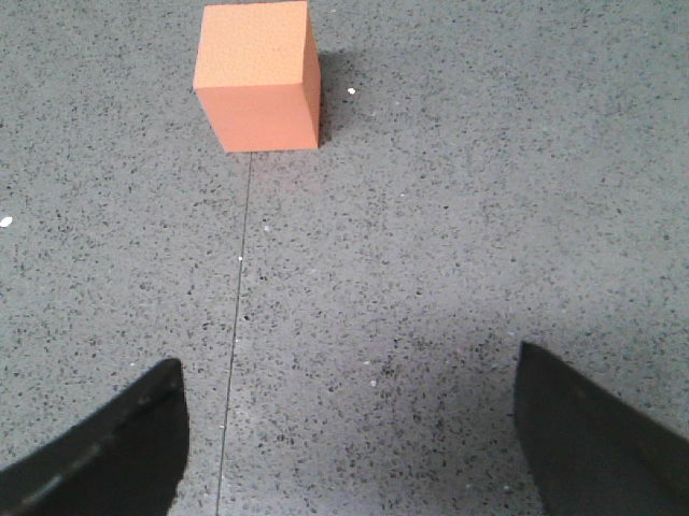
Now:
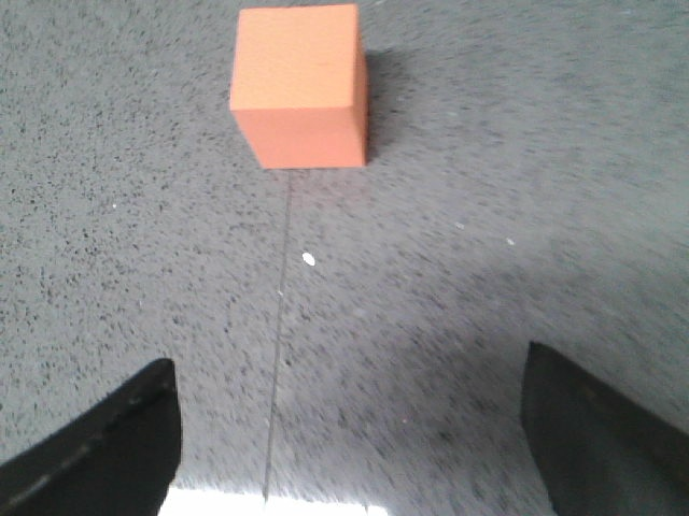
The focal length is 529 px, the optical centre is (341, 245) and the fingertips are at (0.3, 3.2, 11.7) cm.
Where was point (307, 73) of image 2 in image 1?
[263, 57]
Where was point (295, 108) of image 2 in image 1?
[252, 86]
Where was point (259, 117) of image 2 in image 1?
[221, 96]
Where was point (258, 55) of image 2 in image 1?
[220, 43]
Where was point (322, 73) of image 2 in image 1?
[277, 56]
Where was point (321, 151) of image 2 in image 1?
[278, 131]
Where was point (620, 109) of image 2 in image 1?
[541, 95]
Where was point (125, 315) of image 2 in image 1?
[94, 283]
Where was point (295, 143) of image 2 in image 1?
[254, 123]
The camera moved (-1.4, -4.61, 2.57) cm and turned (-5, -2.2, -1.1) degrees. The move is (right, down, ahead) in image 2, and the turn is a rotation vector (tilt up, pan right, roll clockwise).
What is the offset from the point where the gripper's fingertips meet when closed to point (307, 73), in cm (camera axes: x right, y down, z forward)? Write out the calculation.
In image 1: (263, 57)
Lens distortion: small
Without the rotation = (263, 57) rotated by (5, 2.2, 1.1) degrees = (285, 3)
Disparity in y = 3 - 73 = -70 px
Pixels from centre = 3 - 245 = -242 px
Depth = (focal length × move down - pixels from centre × move ahead) / disparity = (529 × (-4.61) - (-242) × 2.57) / (-70) = (-2438.69 - (-621.94)) / (-70) = -1816.75 / (-70) = 26.0 cm
Right of the camera = (x - centre x) × depth / focal length = (307 - 341) × 26.0 / 529 = -1.7 cm
Down from the camera = (y - centre y) × depth / focal length = (73 - 245) × 26.0 / 529 = -8.5 cm
From the fingertips = (right, down, depth) - fingertips = (-1.7, -8.5, 26.0) - (0.3, 3.2, 11.7) = (-2.0, -11.7, 14.3) cm
Between the fingers? no
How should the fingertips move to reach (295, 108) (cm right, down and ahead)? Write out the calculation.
In image 1: (252, 86)
Lens distortion: small
Without the rotation = (252, 86) rotated by (5, 2.2, 1.1) degrees = (274, 34)
Disparity in y = 34 - 108 = -74 px
Pixels from centre = 34 - 245 = -211 px
Depth = (focal length × move down - pixels from centre × move ahead) / disparity = (529 × (-4.61) - (-211) × 2.57) / (-74) = (-2438.69 - (-542.27)) / (-74) = -1896.42 / (-74) = 25.6 cm
Right of the camera = (x - centre x) × depth / focal length = (295 - 341) × 25.6 / 529 = -2.2 cm
Down from the camera = (y - centre y) × depth / focal length = (108 - 245) × 25.6 / 529 = -6.6 cm
From the fingertips = (right, down, depth) - fingertips = (-2.2, -6.6, 25.6) - (0.3, 3.2, 11.7) = (-2.5, -9.8, 13.9) cm
Between the fingers? no
